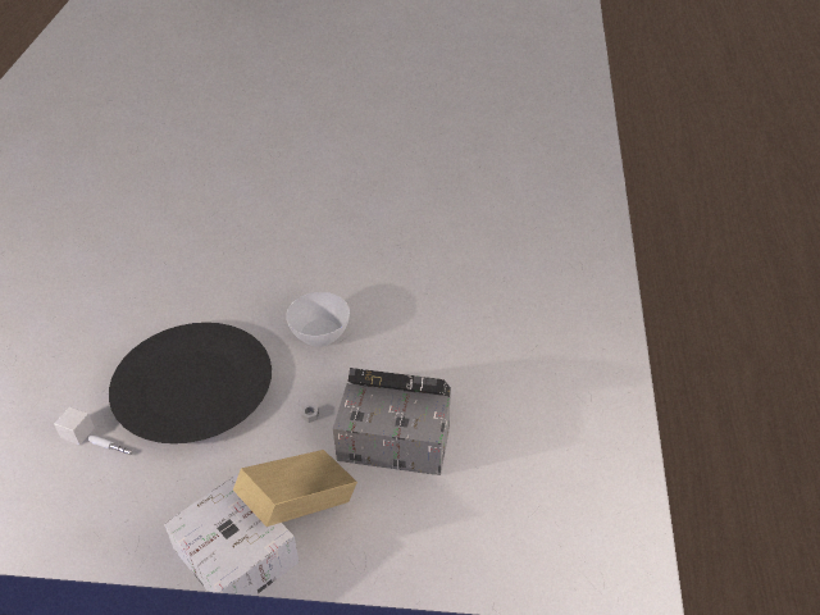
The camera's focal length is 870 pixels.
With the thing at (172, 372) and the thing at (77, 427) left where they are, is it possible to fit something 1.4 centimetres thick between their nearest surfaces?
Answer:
yep
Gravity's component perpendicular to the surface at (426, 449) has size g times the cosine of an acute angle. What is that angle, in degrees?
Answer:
90°
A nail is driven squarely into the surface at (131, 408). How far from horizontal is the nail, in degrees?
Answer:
78°
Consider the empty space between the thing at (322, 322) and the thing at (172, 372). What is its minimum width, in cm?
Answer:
4.2 centimetres
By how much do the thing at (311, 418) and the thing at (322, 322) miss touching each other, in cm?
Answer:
9.3 centimetres
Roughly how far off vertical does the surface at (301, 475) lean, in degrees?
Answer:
59°
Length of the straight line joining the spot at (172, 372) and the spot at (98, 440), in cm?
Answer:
13.3 centimetres
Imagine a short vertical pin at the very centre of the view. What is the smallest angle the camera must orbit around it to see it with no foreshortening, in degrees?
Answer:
44°
